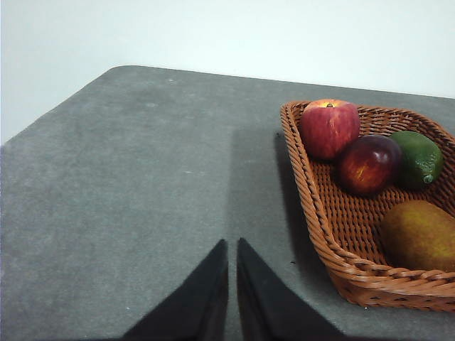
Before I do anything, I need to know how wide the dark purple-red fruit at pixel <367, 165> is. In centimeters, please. My estimate is 6.9 centimeters.
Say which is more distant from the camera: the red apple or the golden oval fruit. The red apple is further away.
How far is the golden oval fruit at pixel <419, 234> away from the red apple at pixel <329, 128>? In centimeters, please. The distance is about 15.6 centimeters.
